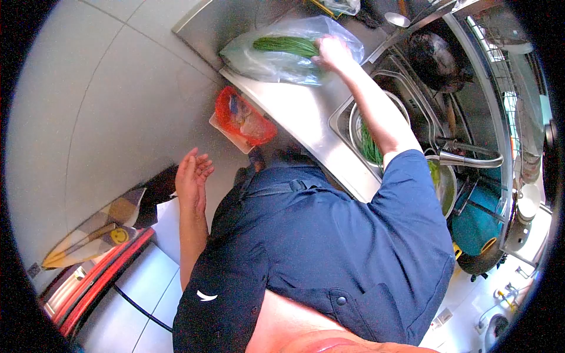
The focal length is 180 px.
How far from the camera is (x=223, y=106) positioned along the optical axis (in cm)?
66.2

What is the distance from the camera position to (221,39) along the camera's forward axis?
0.41 meters

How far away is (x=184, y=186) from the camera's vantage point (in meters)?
0.37

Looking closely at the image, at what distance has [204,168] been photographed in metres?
0.43

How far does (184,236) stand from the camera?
1.152 feet

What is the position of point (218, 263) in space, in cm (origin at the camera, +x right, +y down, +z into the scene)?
(-9.2, 14.4, 22.7)

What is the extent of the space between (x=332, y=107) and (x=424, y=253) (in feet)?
1.75

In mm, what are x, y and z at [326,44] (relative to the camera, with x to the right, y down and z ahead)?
(112, -298, 360)

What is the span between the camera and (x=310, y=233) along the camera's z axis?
8.95 inches

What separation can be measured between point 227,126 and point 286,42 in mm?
406

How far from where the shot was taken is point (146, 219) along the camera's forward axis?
62.1 cm

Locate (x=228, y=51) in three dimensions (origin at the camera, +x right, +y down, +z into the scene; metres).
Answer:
(-0.146, -0.317, 0.413)

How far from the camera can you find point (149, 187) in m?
0.60

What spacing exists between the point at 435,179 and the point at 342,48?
2.490 feet

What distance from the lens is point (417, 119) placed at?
63.8 centimetres
